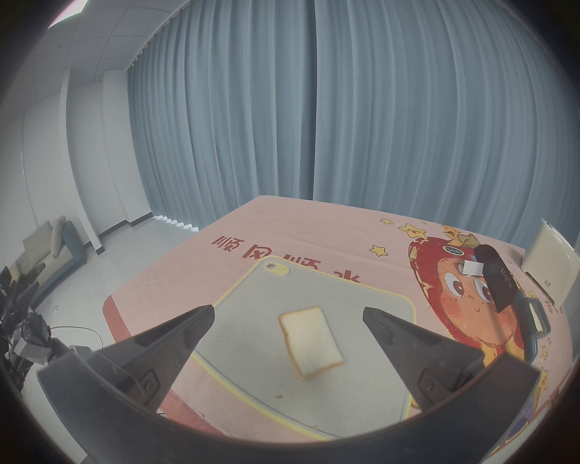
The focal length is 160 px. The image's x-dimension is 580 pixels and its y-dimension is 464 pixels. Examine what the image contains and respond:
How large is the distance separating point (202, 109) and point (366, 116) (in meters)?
1.31

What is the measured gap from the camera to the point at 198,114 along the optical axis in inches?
42.07

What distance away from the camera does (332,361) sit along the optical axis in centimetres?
13.2

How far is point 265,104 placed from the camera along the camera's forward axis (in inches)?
33.70

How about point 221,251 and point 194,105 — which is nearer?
point 221,251

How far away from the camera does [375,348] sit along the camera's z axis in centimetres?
13.7

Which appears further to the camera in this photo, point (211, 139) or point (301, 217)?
point (211, 139)

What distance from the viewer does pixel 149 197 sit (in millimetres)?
2205

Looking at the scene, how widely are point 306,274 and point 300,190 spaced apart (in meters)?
0.87

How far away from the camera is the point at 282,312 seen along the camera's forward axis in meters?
0.19

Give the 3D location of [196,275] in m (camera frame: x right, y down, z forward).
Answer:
(-0.162, 0.075, 0.245)

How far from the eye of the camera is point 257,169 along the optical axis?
1.13 meters

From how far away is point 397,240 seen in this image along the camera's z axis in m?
0.32

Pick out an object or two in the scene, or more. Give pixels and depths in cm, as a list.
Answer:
- bread (311, 340): 15.3 cm
- cutting board (241, 325): 17.0 cm

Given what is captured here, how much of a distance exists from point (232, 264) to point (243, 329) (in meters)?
0.13

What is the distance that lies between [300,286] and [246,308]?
81mm

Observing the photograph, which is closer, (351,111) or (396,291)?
(396,291)

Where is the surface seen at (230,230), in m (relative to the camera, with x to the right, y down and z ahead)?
(-0.147, -0.006, 0.376)
